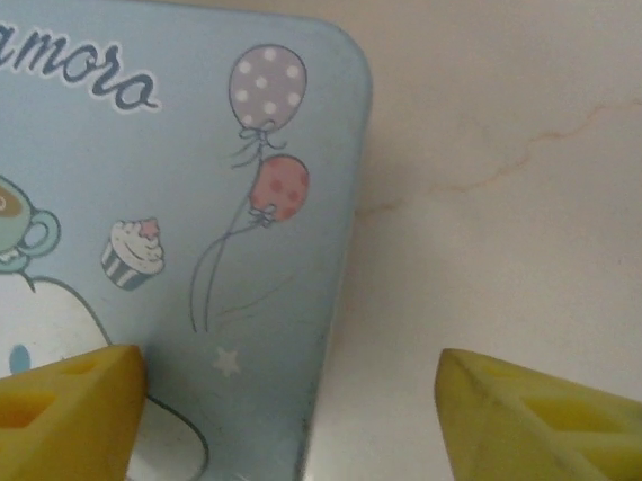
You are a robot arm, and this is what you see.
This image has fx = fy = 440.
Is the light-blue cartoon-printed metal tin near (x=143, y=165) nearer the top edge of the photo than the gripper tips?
yes
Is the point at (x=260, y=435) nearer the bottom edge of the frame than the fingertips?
yes
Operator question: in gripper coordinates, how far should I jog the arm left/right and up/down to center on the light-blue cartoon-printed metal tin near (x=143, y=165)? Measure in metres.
left: 0.030 m, up: 0.040 m
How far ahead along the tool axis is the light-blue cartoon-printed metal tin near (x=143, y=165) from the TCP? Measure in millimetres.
16 mm
